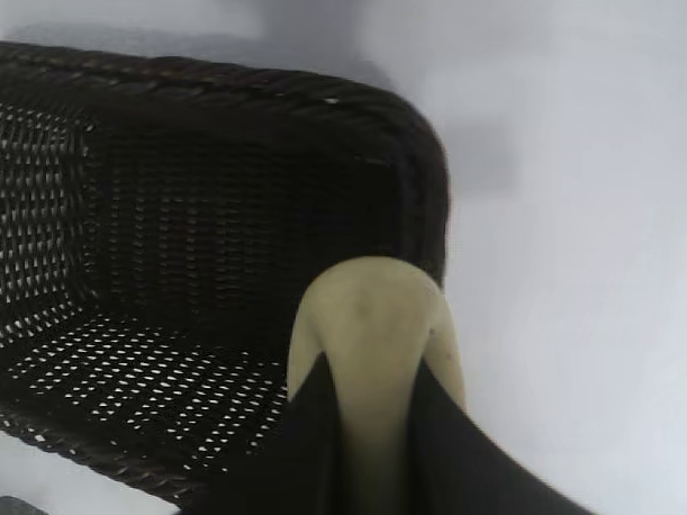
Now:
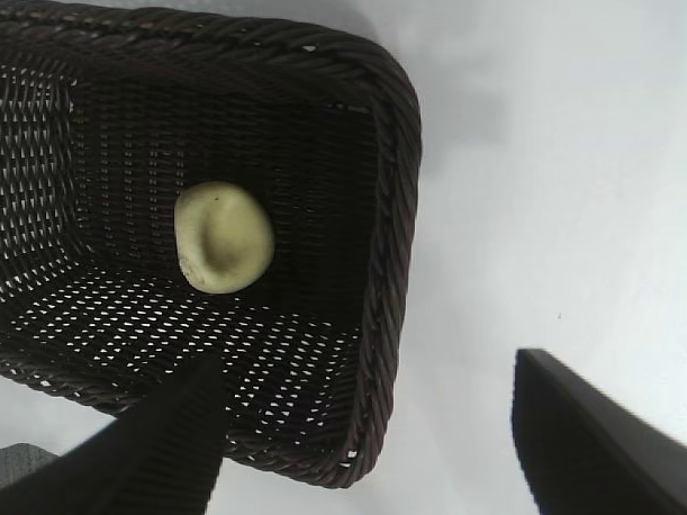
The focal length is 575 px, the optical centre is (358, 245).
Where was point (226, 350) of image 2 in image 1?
[232, 409]
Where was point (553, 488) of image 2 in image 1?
on the gripper
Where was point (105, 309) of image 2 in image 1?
[107, 359]
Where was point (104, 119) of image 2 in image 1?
[117, 164]
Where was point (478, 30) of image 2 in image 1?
[501, 85]
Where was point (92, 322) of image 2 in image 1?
[93, 372]
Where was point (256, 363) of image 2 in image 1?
[265, 425]
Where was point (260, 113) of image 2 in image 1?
[276, 161]
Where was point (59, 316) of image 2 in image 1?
[58, 365]
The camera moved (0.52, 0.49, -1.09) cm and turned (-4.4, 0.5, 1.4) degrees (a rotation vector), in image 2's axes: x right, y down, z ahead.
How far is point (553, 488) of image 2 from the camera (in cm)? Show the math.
Same point in image 1: it moves with the camera, so can't triangulate
Depth ≈ 9.8 cm
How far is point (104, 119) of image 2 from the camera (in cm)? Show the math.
Same point in image 1: (117, 164)
Lens distortion: small
Corrected for the turn = (117, 164) rotated by (4.4, -0.5, -1.4) degrees = (105, 124)
Parallax in y = 124 - 119 = 5 px, too small to triangulate
Depth ≈ 35.8 cm
